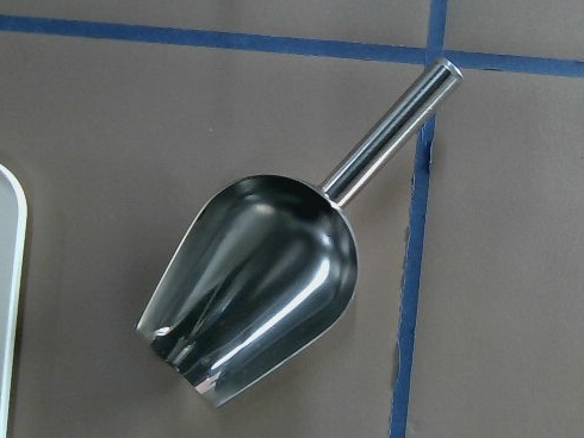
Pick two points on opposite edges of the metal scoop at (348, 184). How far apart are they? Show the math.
Actual span ≈ 23.6 cm
Endpoints: (169, 364), (460, 73)
Apparent span = √((460 − 169)² + (364 − 73)²) = 412 px
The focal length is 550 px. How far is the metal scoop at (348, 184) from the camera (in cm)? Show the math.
Depth = focal length × actual span ÷ apparent span = 550 × 23.6 ÷ 412 = 31.5 cm
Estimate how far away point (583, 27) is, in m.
0.34
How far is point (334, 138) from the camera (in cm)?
34.1
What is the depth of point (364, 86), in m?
0.34
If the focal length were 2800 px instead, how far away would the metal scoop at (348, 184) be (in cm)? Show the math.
Depth = focal length × actual span ÷ apparent span = 2800 × 23.6 ÷ 412 = 160.4 cm
